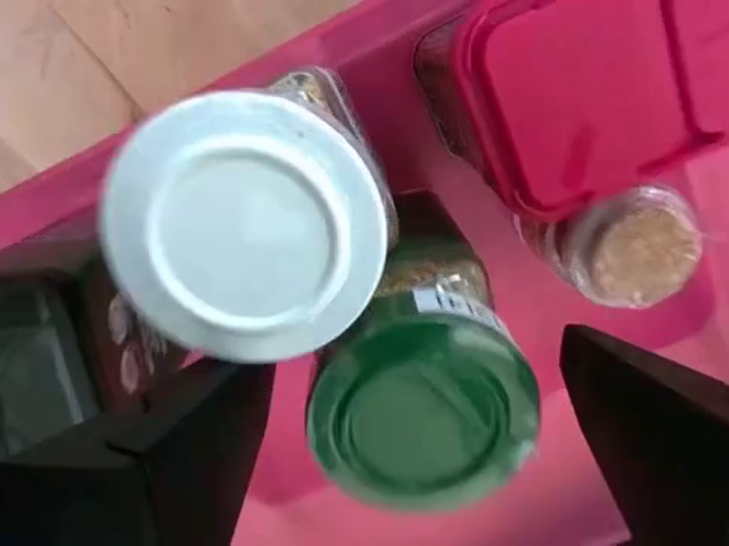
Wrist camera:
From where the picture was taken, pixel column 135, row 112 is about 17.6 cm away.
From the lens, pixel column 445, row 237 is about 12.7 cm away.
Pixel column 706, row 109 has a depth from the camera of 9.7 cm.
Looking through the camera, pixel column 157, row 185 is about 7.6 cm away.
Going straight from pixel column 687, row 329 to pixel column 617, row 484 covers 15.7 cm.
